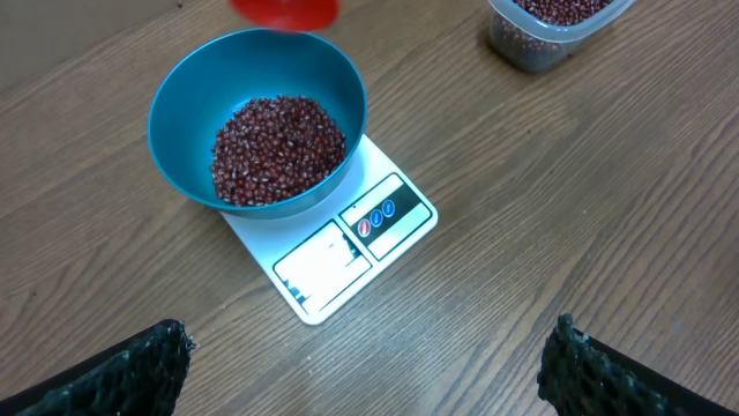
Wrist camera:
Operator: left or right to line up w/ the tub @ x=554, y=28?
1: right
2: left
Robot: 1
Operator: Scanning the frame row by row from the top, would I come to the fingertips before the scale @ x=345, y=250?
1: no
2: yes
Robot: 1
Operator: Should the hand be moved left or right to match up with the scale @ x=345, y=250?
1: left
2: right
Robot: 1
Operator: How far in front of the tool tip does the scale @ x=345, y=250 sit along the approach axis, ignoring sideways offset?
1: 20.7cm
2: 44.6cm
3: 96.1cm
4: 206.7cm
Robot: 1
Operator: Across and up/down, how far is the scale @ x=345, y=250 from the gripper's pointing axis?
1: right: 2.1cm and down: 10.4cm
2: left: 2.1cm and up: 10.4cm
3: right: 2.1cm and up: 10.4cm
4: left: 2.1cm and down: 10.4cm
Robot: 4
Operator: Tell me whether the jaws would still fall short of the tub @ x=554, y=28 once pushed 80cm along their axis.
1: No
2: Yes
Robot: 1
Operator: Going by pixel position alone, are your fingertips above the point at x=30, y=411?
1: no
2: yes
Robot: 2
